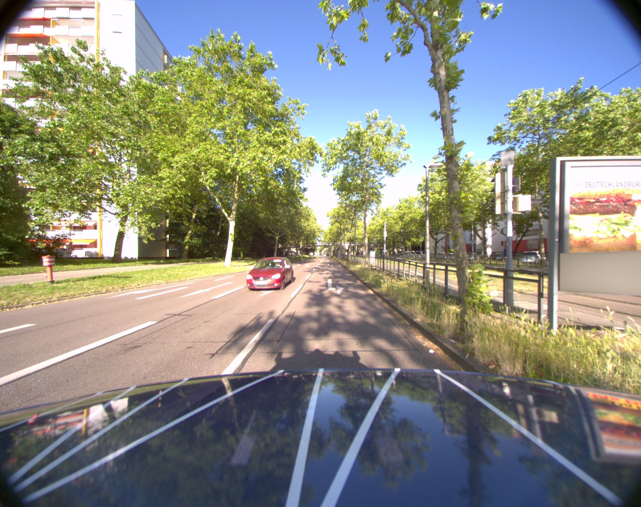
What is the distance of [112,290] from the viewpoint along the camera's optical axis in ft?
34.2

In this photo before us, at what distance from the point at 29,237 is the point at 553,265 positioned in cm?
2443

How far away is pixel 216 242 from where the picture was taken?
130ft

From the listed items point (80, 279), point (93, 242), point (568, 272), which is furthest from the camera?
point (93, 242)

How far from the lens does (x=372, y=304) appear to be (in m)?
7.30

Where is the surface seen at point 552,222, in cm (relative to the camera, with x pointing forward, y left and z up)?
(326, -334, 48)

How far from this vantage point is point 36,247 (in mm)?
16242

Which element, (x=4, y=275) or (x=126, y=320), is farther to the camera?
(x=4, y=275)

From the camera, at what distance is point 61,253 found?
17953 millimetres

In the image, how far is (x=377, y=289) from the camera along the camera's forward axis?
357 inches

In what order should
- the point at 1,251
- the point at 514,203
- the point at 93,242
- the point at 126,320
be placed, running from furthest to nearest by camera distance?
the point at 93,242 → the point at 1,251 → the point at 126,320 → the point at 514,203

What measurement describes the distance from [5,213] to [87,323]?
610 inches

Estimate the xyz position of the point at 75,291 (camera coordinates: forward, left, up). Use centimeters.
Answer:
(970, 1062, -151)

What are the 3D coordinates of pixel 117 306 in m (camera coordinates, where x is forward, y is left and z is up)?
(7.97, 7.22, -1.80)

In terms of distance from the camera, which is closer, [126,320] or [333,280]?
[126,320]

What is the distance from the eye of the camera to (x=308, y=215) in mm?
38508

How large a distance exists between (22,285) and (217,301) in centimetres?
853

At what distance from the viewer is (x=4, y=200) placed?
13.6 metres

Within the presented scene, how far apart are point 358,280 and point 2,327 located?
40.5ft

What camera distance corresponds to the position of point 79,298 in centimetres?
905

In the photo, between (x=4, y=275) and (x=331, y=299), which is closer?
(x=331, y=299)

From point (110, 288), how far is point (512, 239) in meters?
15.7

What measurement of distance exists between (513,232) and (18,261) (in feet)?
80.3
